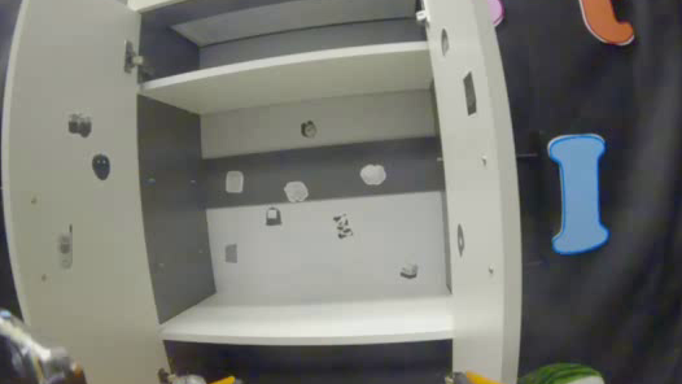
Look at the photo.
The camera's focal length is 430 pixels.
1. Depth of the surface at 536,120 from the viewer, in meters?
0.874 m
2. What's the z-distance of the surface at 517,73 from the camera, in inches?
34.2 in
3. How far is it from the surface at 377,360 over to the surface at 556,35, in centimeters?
96.2 cm
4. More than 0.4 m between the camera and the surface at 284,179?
yes
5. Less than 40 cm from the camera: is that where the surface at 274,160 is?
no
